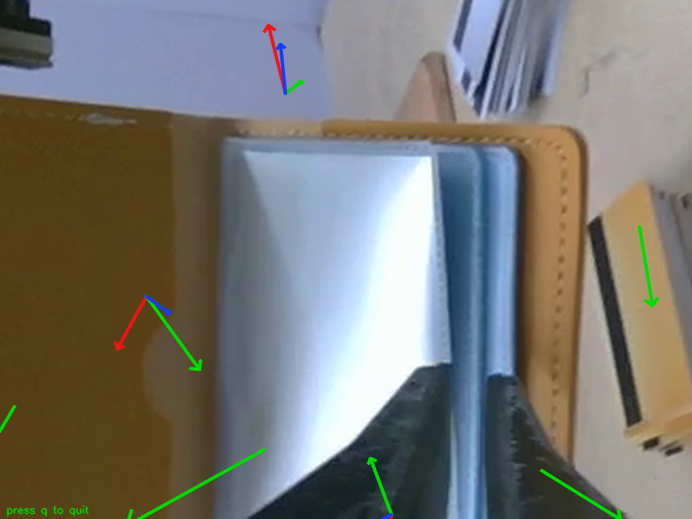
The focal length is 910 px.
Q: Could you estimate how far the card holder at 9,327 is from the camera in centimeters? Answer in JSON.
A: {"result_cm": 17.0}
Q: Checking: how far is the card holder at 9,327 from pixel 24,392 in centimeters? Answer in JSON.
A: {"result_cm": 1.2}
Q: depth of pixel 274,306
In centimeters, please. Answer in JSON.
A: {"result_cm": 18.0}
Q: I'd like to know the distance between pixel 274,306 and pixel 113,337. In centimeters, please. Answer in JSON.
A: {"result_cm": 2.9}
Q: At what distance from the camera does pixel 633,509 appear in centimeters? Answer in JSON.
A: {"result_cm": 38.9}
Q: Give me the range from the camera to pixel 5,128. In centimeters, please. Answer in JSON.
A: {"result_cm": 16.7}
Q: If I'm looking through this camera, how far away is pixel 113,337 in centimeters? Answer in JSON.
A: {"result_cm": 17.7}
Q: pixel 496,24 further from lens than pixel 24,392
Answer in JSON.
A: {"result": true}
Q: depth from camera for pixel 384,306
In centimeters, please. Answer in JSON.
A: {"result_cm": 16.1}
